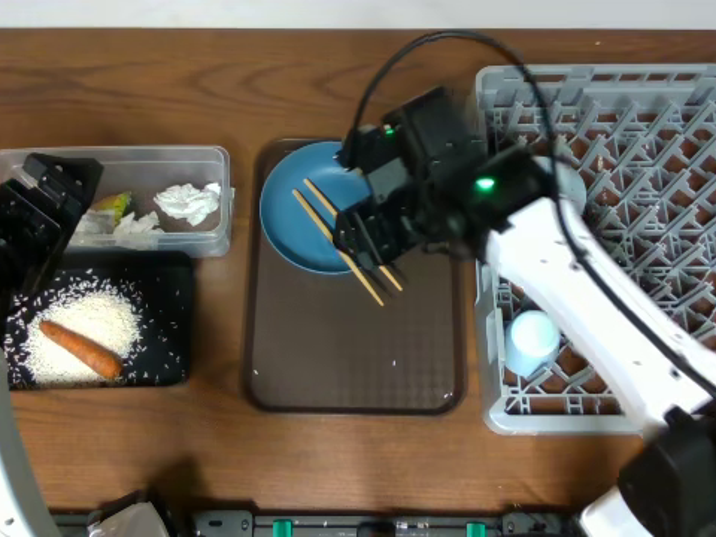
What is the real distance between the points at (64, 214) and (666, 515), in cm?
53.4
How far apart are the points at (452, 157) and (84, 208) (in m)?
0.324
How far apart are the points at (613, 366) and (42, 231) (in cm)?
48.1
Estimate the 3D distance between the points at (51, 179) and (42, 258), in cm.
7.5
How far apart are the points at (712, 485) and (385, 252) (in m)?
0.345
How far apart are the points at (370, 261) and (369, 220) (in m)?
0.050
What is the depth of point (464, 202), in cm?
52.0
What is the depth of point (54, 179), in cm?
59.8
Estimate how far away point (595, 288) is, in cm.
47.2
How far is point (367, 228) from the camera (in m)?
0.669
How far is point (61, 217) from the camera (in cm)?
60.3
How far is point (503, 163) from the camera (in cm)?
53.5
